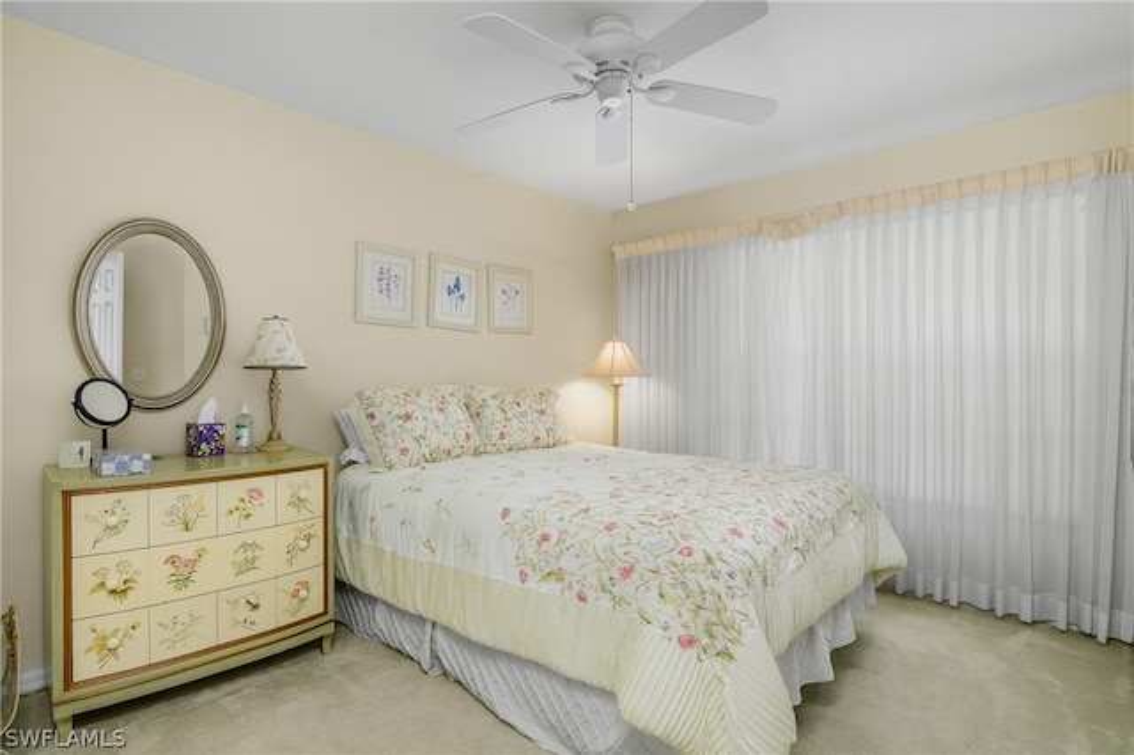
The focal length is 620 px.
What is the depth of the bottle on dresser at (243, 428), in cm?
275.4
